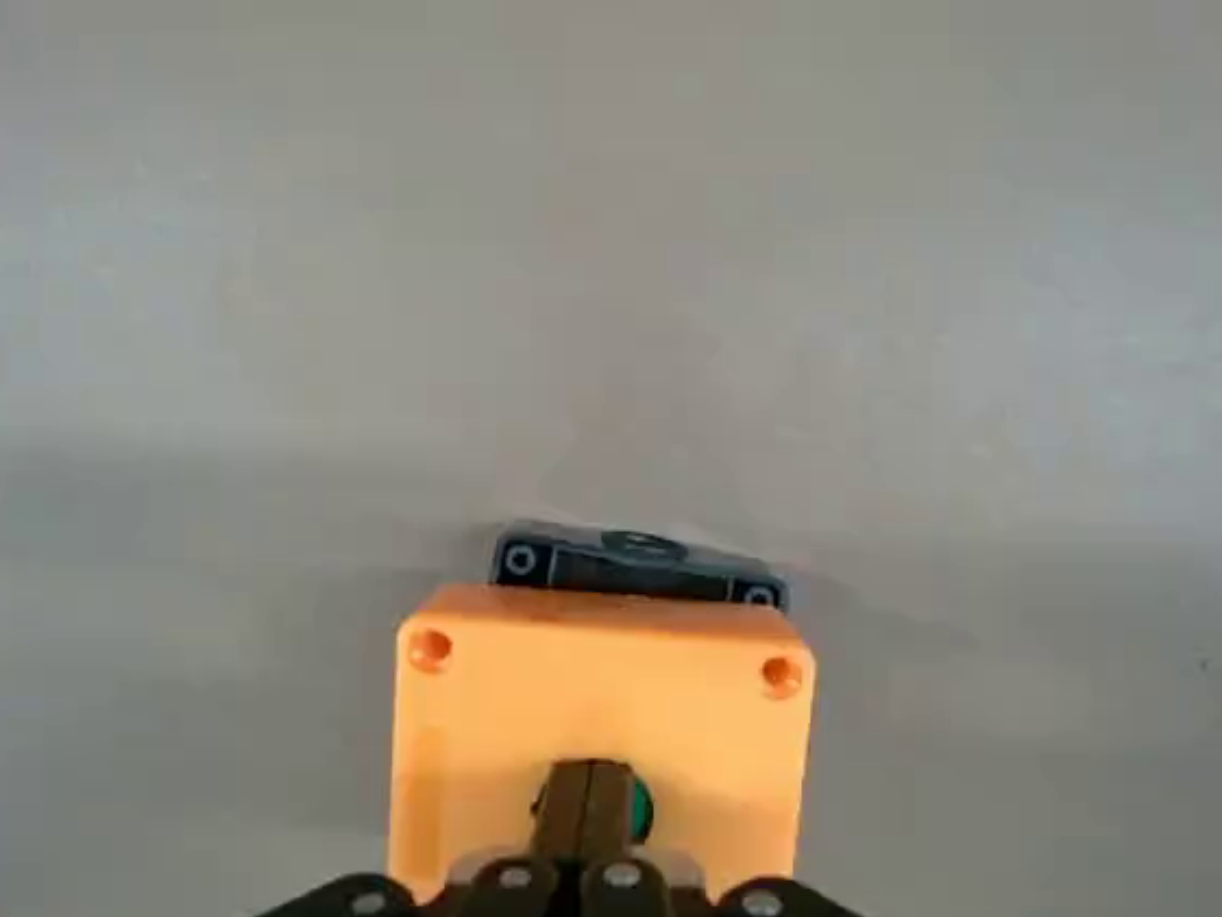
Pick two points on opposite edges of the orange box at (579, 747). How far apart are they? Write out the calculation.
True size ~ 7.9 cm
Endpoints: (396, 740), (805, 757)
Apparent size = sqrt((805 - 396)**2 + (757 - 740)**2) = 409 px
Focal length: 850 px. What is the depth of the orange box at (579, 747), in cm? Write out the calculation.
Distance = focal length * true size / apparent size = 850 * 7.9 / 409 = 16.4 cm
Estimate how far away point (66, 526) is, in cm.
22.7
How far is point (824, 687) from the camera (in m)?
0.237
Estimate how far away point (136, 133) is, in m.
0.215
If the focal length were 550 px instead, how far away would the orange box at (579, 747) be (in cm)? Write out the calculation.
Distance = focal length * true size / apparent size = 550 * 7.9 / 409 = 10.6 cm
